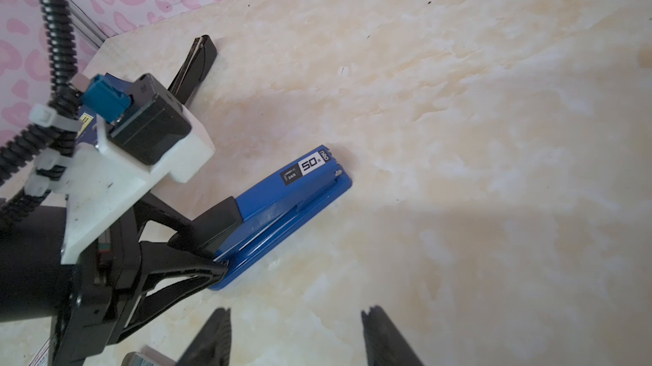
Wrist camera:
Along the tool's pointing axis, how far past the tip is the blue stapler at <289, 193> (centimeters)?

Roughly 11.7 cm.

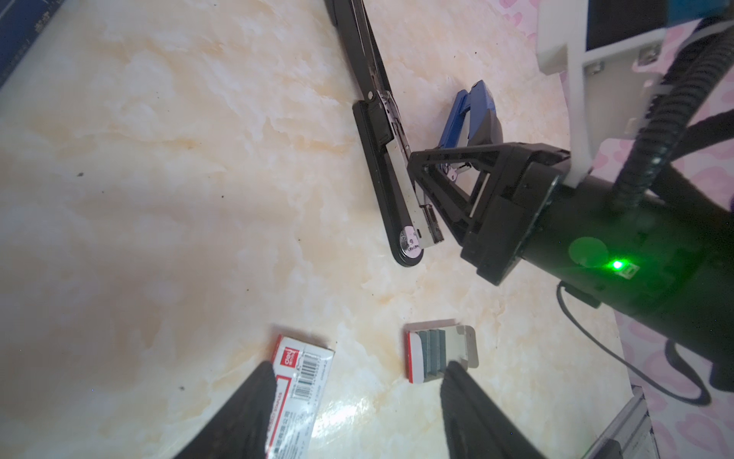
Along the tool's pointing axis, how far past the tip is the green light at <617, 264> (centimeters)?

Roughly 3.9 cm.

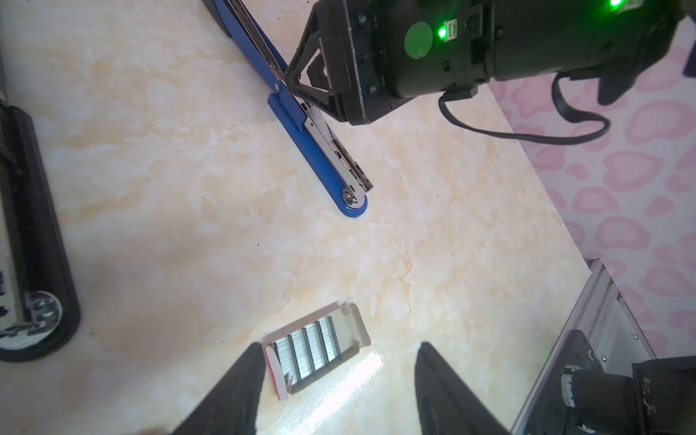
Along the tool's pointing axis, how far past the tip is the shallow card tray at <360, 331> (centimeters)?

Roughly 9.1 cm.

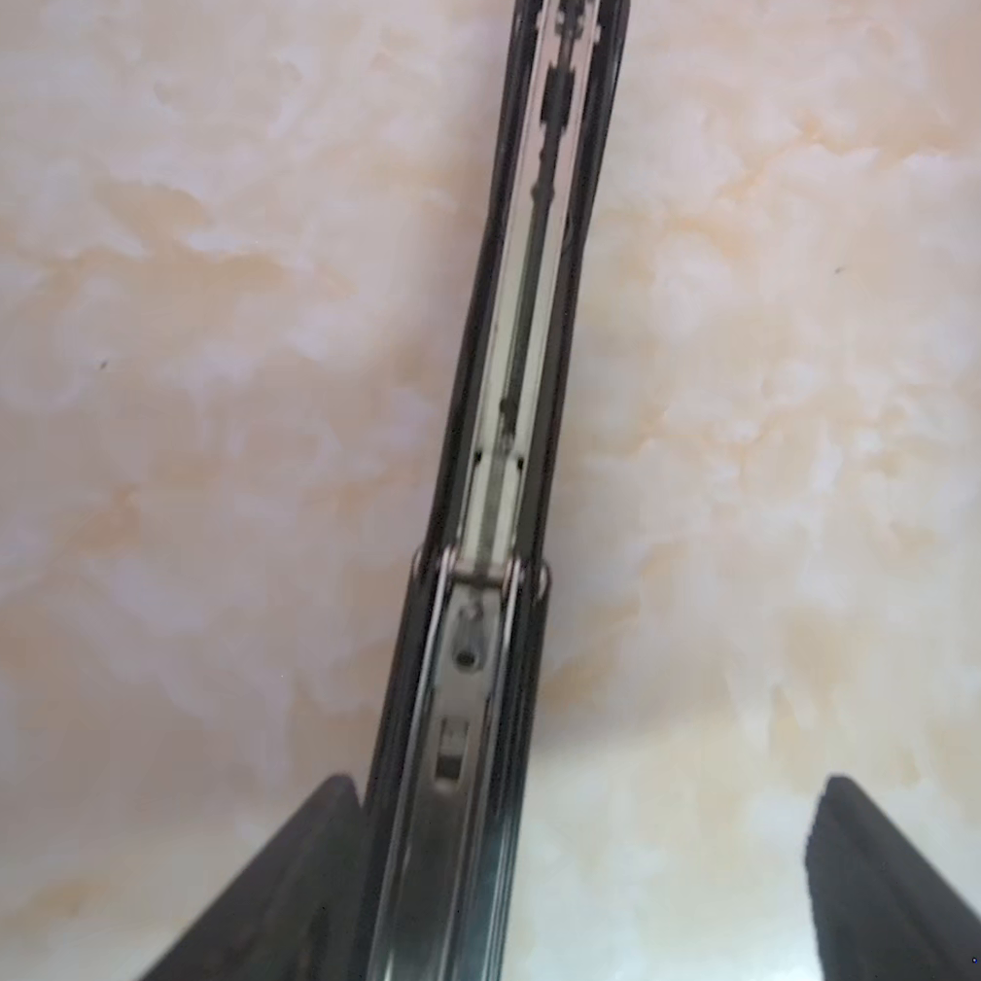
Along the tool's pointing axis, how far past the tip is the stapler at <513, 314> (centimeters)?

Roughly 8.4 cm.

